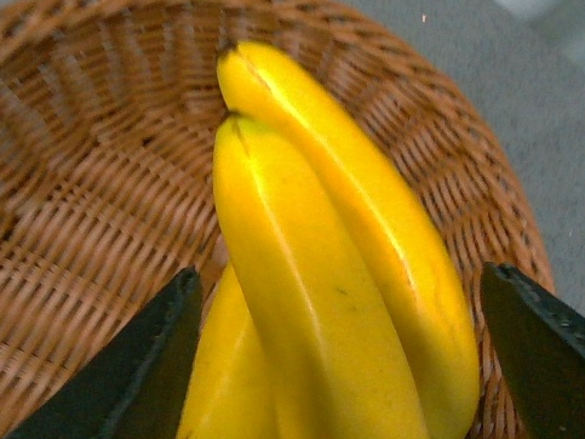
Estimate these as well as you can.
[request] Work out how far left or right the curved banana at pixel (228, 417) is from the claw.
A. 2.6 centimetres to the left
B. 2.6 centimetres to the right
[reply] A
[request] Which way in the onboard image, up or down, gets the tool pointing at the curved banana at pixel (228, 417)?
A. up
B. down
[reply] B
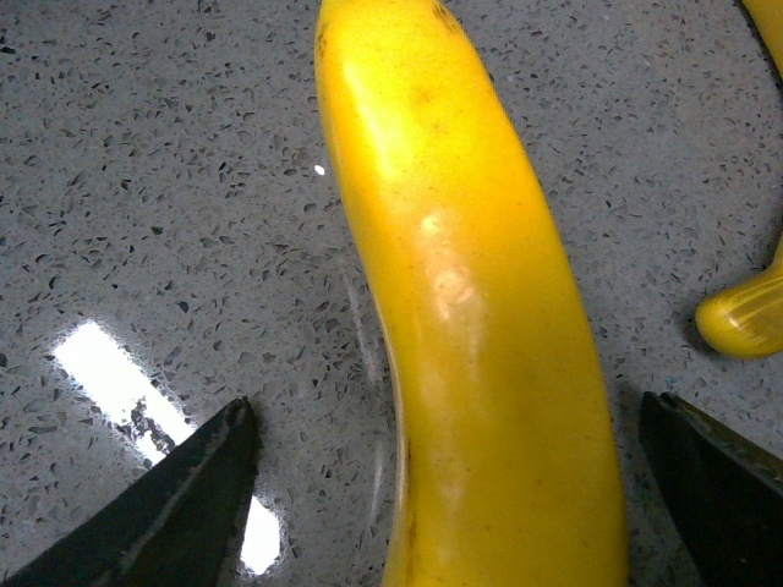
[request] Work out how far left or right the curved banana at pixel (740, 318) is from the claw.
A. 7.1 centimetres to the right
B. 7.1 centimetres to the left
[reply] A
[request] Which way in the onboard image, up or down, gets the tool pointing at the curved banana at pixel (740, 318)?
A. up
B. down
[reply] A
